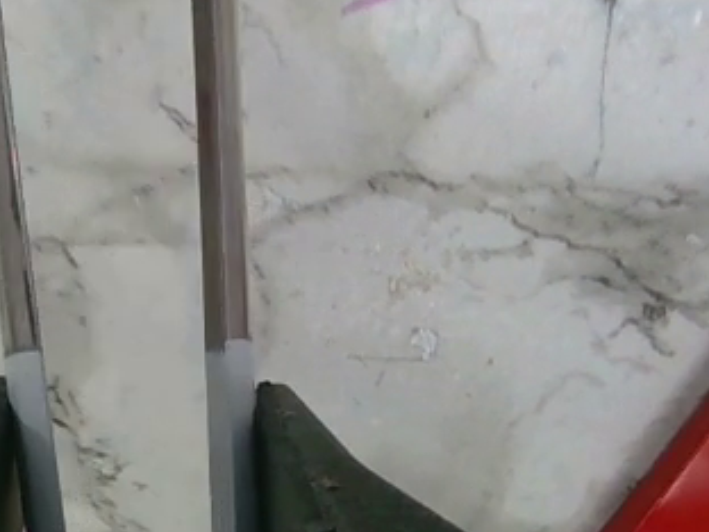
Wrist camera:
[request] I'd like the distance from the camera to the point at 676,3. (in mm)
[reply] 221 millimeters
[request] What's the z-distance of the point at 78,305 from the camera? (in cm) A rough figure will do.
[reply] 22 centimeters
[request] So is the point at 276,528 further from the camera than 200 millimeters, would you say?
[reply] Nope
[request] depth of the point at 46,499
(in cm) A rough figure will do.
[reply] 13 centimeters
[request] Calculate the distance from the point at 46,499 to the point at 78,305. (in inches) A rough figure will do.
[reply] 4 inches
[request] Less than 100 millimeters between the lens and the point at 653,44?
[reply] Nope
